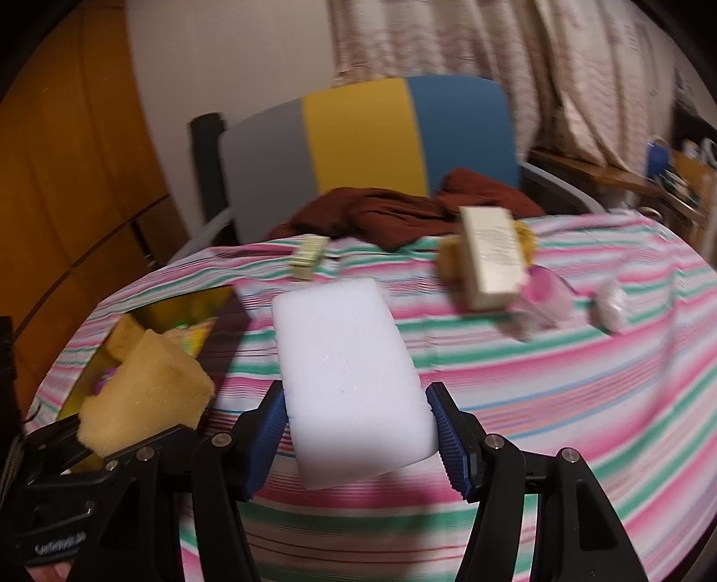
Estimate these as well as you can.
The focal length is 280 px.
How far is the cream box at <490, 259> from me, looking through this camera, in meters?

0.230 m.

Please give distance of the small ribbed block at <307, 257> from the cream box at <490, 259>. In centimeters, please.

22.7 cm.

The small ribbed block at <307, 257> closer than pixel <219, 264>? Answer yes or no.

Yes.

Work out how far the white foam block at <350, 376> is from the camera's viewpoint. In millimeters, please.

109 mm.

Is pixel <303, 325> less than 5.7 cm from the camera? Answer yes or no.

No.

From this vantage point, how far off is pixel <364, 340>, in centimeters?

12.0 cm.

